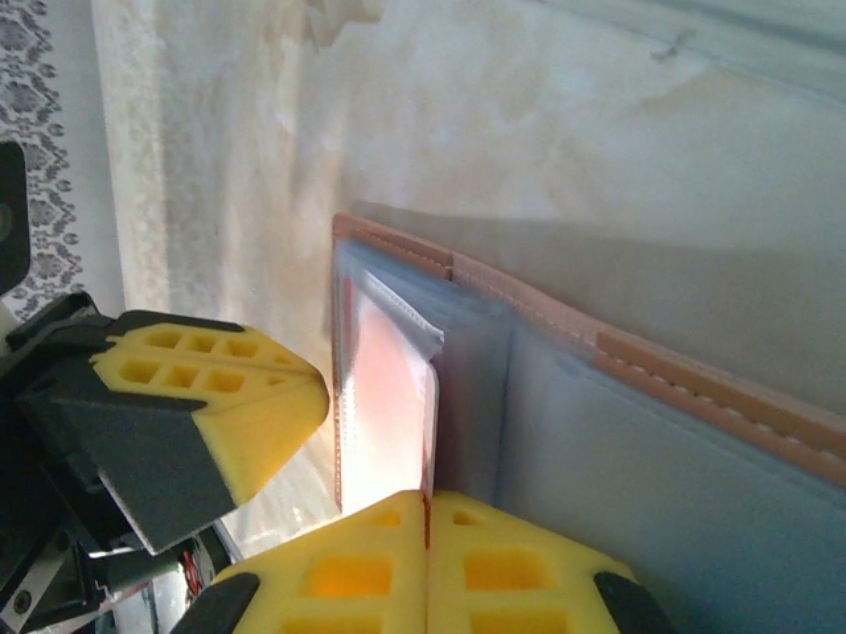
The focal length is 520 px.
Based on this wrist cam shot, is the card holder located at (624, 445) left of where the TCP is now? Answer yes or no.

No

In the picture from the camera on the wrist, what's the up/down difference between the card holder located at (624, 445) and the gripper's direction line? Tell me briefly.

About 1.9 centimeters up.

